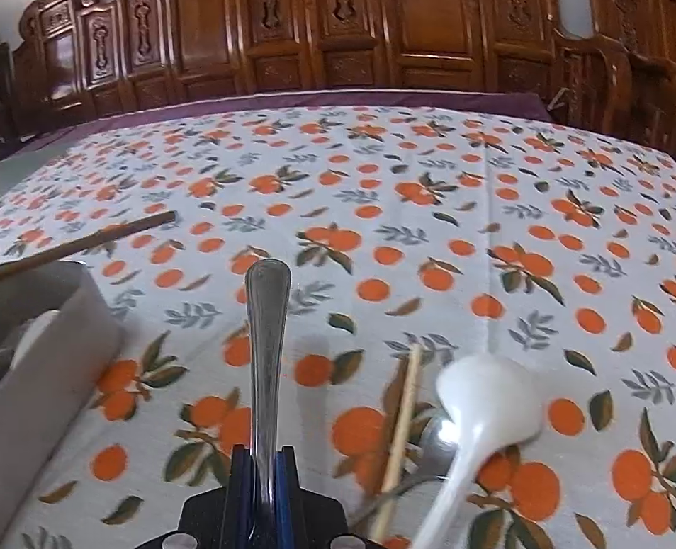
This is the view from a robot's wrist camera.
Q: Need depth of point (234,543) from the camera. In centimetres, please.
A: 7.1 centimeters.
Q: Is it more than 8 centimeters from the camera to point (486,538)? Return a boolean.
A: true
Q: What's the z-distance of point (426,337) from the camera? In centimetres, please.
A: The depth is 23.3 centimeters.
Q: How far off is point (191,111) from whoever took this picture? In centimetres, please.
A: Looks like 119.5 centimeters.
